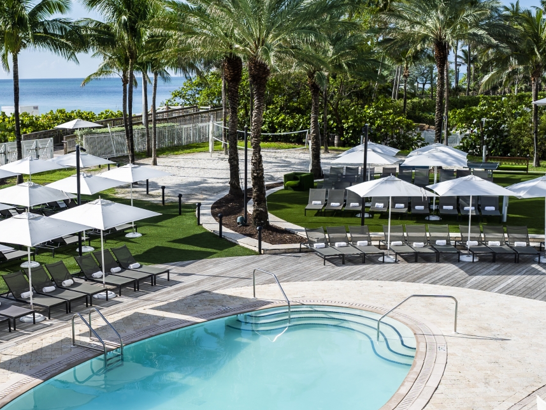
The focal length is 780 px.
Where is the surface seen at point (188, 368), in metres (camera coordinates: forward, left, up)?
(13.90, 1.51, -2.93)

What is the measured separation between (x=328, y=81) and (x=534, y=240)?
57.5ft

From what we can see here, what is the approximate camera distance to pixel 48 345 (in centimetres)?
1382

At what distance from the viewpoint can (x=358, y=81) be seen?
47.2 m

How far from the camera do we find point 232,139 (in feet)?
85.2

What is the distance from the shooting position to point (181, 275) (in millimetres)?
19032

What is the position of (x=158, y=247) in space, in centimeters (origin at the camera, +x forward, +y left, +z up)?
(2158, 320, -119)

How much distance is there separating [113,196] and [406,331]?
1678 cm

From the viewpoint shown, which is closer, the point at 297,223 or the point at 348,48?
the point at 297,223

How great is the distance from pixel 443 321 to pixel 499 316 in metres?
1.17

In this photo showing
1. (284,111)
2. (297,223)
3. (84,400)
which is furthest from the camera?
(284,111)

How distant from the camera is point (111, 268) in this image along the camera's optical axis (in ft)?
60.7

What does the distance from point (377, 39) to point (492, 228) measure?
64.9 ft

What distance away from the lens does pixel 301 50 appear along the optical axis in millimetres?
24029

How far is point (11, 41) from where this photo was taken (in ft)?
93.5

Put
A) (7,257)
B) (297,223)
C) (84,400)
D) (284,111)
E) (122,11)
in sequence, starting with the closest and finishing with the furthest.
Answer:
(84,400) → (7,257) → (297,223) → (122,11) → (284,111)

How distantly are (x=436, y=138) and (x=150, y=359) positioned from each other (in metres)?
23.7

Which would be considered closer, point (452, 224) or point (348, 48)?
point (452, 224)

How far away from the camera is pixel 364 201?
25.0m

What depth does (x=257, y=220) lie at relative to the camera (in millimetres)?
22575

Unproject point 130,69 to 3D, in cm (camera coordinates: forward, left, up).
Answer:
(3393, 624, 594)

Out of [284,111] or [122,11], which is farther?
[284,111]

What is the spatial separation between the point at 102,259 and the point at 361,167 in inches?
747
